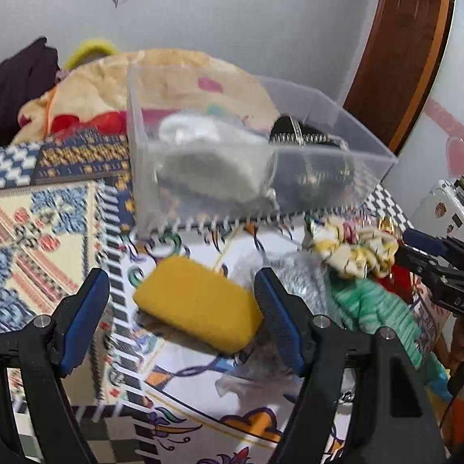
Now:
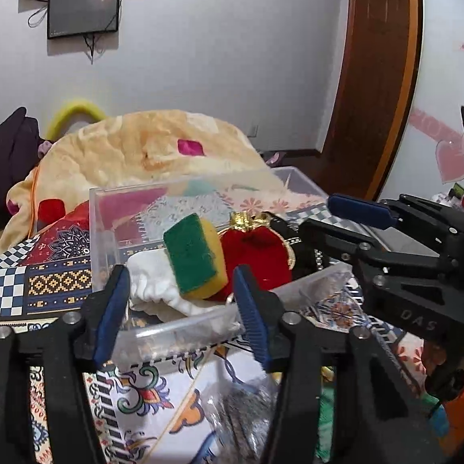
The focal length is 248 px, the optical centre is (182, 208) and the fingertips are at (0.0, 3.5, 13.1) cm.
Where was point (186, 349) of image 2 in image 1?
[213, 218]
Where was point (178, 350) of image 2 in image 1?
[204, 218]
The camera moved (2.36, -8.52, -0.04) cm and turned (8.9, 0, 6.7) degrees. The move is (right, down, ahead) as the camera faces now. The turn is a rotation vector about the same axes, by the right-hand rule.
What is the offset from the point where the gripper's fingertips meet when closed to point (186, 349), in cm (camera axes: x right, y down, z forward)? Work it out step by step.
Match in image 1: (213, 218)
Lens distortion: too large to triangulate
Depth ≈ 17.8 cm
Right of the camera ≈ 0.3 cm
Down from the camera ≈ 11.5 cm
Offset = (right, down, depth) - fingertips = (0.3, 11.5, 17.8) - (0.0, 3.5, 13.1) = (0.3, 8.0, 4.7) cm
Between the fingers? no
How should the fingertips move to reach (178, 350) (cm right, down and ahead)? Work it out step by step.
Match in image 1: (204, 218)
Lens distortion: too large to triangulate
Depth ≈ 17.6 cm
Right of the camera ≈ -0.4 cm
Down from the camera ≈ 11.5 cm
Offset = (right, down, depth) - fingertips = (-0.4, 11.5, 17.6) - (0.0, 3.5, 13.1) = (-0.4, 8.0, 4.5) cm
Between the fingers? no
